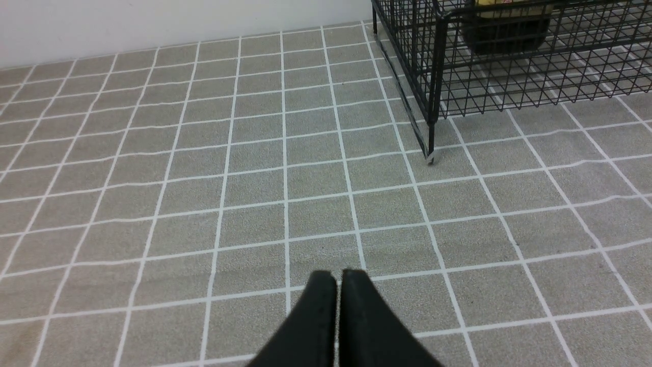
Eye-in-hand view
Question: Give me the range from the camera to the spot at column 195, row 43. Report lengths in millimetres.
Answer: Maybe 562 millimetres.

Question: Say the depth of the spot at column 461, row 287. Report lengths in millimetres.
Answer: Approximately 278 millimetres.

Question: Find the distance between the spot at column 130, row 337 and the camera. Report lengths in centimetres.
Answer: About 27.3 centimetres.

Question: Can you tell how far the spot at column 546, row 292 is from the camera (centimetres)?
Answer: About 27.1 centimetres from the camera.

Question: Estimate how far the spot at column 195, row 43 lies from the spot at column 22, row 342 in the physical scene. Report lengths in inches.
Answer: It comes to 15.5 inches.

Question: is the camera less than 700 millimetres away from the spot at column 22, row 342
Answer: yep

